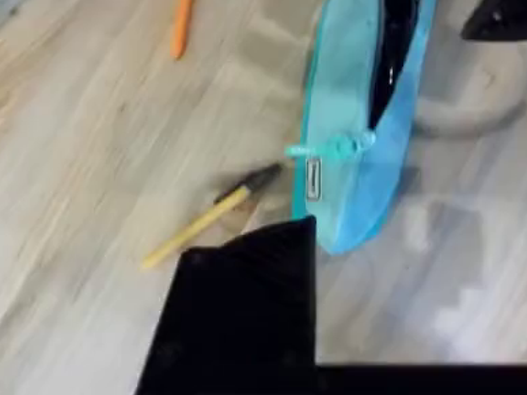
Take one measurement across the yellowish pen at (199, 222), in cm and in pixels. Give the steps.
Real size: about 14.4 cm
Edge pixels: (141, 265), (278, 164)
Size in pixels = sqrt((278 - 141)^2 + (265 - 164)^2) = 170 px
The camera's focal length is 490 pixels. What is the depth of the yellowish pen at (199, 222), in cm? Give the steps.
Depth = focal length * real size / size in pixels = 490 * 14.4 / 170 = 41.5 cm
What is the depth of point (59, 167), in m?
0.430
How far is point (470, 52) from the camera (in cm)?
43.8
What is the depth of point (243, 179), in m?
0.427
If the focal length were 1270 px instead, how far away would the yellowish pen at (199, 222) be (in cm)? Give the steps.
Depth = focal length * real size / size in pixels = 1270 * 14.4 / 170 = 107.6 cm
